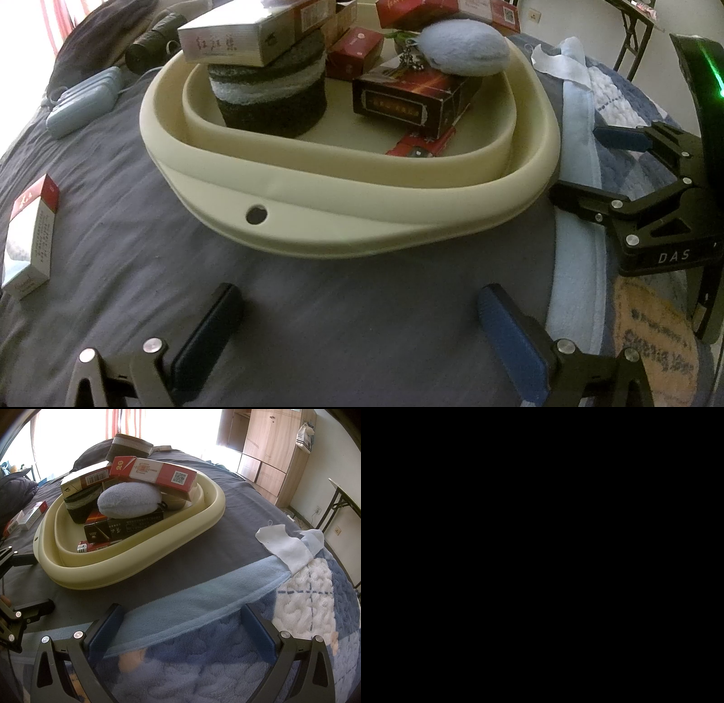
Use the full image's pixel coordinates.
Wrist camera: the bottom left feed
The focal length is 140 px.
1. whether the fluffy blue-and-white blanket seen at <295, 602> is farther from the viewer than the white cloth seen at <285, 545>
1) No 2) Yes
1
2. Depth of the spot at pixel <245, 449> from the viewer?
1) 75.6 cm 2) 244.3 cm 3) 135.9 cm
3
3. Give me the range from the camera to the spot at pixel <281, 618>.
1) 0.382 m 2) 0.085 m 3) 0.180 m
2
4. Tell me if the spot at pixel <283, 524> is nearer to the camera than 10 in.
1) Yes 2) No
1
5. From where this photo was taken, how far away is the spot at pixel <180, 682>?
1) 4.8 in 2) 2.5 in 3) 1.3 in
2
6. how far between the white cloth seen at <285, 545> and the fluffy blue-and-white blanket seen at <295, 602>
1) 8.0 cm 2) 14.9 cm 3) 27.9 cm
1
